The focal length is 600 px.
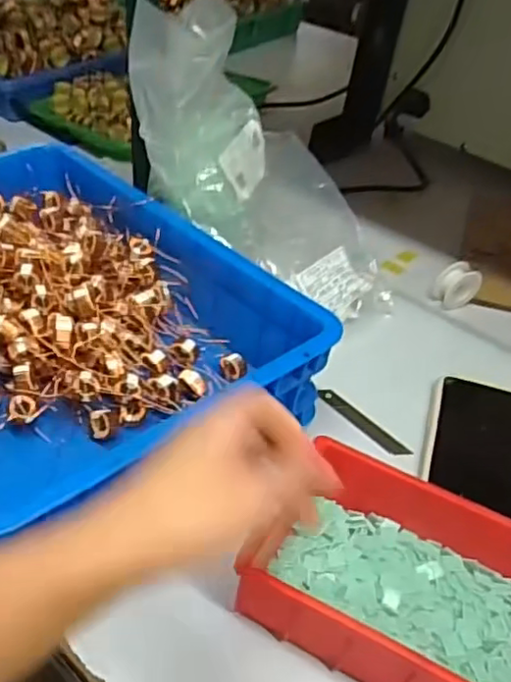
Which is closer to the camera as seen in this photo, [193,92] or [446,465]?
[446,465]

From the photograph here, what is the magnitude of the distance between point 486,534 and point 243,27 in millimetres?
1162

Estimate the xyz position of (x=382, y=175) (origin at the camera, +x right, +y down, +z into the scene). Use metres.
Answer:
(0.168, -0.217, 0.927)

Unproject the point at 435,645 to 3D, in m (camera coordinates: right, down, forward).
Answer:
(0.116, 0.197, 0.375)

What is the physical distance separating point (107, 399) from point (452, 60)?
0.708 m

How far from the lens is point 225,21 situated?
0.689m

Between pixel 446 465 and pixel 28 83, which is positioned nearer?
pixel 446 465

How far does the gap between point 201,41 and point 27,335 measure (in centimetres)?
35.1

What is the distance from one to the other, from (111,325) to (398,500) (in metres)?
0.272

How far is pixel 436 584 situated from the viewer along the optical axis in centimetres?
40.5

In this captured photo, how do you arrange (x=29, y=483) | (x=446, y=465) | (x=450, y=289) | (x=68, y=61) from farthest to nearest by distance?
1. (x=68, y=61)
2. (x=450, y=289)
3. (x=446, y=465)
4. (x=29, y=483)

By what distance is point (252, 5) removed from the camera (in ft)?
4.282

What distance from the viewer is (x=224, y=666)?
352 mm

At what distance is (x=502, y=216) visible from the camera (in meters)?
0.856

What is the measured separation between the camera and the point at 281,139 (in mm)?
704

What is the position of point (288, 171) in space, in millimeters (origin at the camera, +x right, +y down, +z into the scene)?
(30, -171, 694)

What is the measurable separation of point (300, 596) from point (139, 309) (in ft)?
0.953

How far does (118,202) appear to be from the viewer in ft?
2.042

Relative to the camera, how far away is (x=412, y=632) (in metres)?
0.380

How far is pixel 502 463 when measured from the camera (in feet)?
1.675

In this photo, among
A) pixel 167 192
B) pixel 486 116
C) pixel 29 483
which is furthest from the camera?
pixel 486 116

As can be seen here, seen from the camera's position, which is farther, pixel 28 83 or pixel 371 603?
pixel 28 83

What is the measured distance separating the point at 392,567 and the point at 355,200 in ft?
1.859
